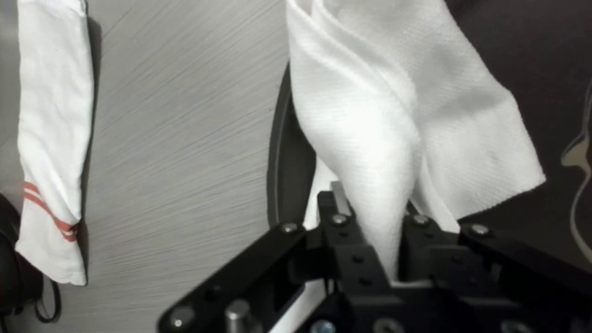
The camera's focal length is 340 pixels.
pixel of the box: Not visible
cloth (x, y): 370,115
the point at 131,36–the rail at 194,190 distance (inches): Not in this picture
